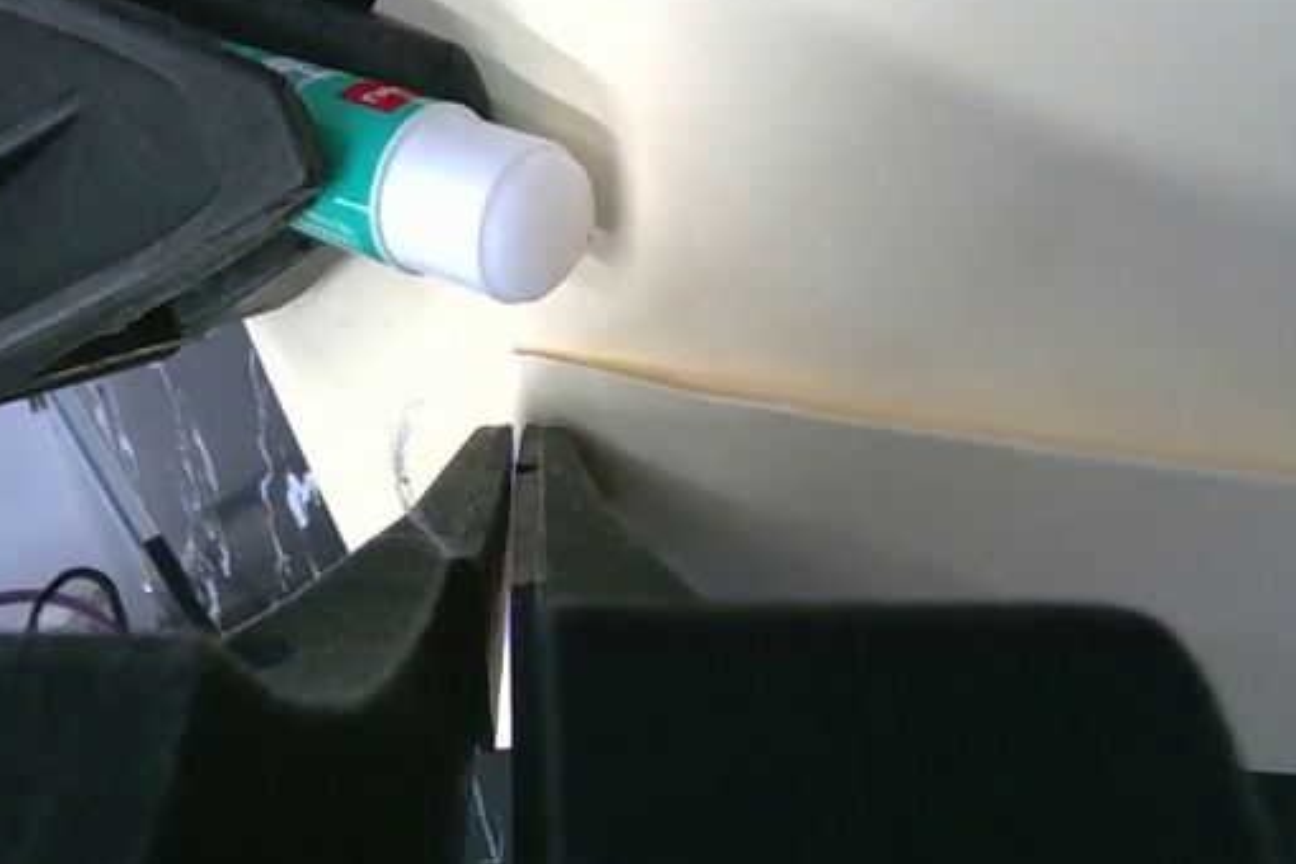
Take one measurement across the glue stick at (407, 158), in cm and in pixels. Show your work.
True span ≈ 1.8 cm
Edges: (376, 261), (426, 98)
Span in pixels = √((426 - 376)² + (261 - 98)²) = 170 px
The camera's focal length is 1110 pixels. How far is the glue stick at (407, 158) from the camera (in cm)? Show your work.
Depth = focal length · true span / span in pixels = 1110 · 1.8 / 170 = 11.8 cm
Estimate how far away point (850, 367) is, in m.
0.104
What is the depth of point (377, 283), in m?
0.185
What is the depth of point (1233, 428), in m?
0.075
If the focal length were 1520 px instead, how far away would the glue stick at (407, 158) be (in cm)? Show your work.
Depth = focal length · true span / span in pixels = 1520 · 1.8 / 170 = 16.1 cm
